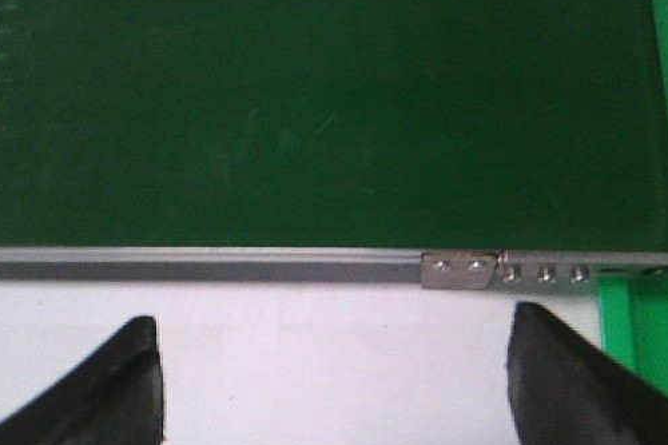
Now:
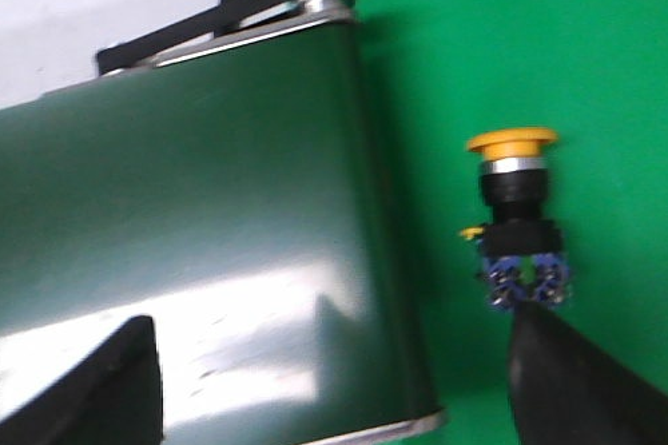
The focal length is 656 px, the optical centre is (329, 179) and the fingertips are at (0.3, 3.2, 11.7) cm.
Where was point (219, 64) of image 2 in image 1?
out of view
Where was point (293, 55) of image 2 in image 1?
out of view
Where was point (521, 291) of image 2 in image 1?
out of view
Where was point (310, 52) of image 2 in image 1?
out of view
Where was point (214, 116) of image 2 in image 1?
[525, 3]
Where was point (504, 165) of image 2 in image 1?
out of view
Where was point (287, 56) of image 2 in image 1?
out of view
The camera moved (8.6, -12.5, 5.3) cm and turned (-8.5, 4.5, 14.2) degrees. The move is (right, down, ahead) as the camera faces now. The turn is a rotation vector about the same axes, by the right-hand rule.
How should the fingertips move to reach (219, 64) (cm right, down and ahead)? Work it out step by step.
Match in image 1: out of view, so can't triangulate
Depth ≈ 25.9 cm
Right of the camera = (x − centre x) × depth / focal length = (219 − 329) × 25.9 / 656 = -4.3 cm
Down from the camera = (y − centre y) × depth / focal length = (64 − 179) × 25.9 / 656 = -4.5 cm
Offset = (right, down, depth) − fingertips = (-4.3, -4.5, 25.9) − (0.3, 3.2, 11.7) = (-4.6, -7.7, 14.2) cm
Between the fingers? no
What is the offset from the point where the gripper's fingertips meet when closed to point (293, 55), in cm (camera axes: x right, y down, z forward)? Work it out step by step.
Match in image 1: out of view, so can't triangulate
Depth ≈ 25.7 cm
Right of the camera = (x − centre x) × depth / focal length = (293 − 329) × 25.7 / 656 = -1.4 cm
Down from the camera = (y − centre y) × depth / focal length = (55 − 179) × 25.7 / 656 = -4.9 cm
Offset = (right, down, depth) − fingertips = (-1.4, -4.9, 25.7) − (0.3, 3.2, 11.7) = (-1.7, -8.1, 14.0) cm
Between the fingers? no
